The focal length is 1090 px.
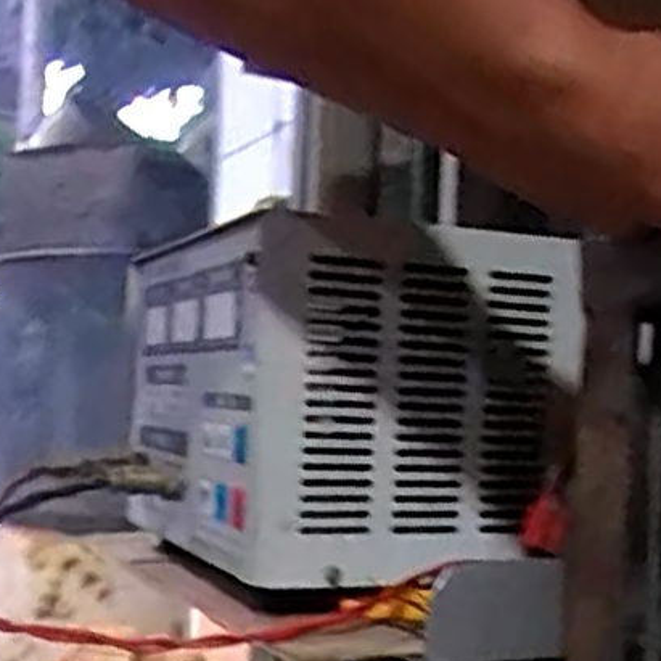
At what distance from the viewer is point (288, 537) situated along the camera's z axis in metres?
0.40

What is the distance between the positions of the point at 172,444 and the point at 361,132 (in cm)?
31.7

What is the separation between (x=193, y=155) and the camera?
54.72 inches

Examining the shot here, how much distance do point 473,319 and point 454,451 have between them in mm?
53

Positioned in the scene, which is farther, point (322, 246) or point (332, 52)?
point (322, 246)

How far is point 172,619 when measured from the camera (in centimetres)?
113.5

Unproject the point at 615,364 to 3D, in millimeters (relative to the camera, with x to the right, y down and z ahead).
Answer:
(92, 11, 360)

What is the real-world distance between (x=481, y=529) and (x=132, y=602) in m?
0.82

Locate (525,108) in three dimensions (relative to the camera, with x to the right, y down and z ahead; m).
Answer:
(0.051, -0.059, 0.296)

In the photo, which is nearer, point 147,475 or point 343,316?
point 343,316

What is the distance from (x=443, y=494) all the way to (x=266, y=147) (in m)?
0.75

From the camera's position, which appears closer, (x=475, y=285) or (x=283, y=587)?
(x=283, y=587)

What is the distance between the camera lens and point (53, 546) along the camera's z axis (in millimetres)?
1225

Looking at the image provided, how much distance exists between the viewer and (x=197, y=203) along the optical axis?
1.36 metres

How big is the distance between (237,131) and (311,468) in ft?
2.80

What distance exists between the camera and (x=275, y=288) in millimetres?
406

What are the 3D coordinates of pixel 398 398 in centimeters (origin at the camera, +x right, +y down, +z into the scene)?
(2.6, 2.6, 42.1)

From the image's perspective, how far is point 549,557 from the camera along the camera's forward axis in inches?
15.52

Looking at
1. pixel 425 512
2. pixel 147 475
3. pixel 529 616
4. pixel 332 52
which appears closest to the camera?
pixel 332 52

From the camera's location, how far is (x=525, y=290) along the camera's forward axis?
439mm

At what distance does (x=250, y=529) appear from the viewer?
1.325 ft

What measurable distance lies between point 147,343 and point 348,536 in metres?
0.19

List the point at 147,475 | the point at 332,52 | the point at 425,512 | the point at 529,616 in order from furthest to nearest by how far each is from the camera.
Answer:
1. the point at 147,475
2. the point at 425,512
3. the point at 529,616
4. the point at 332,52
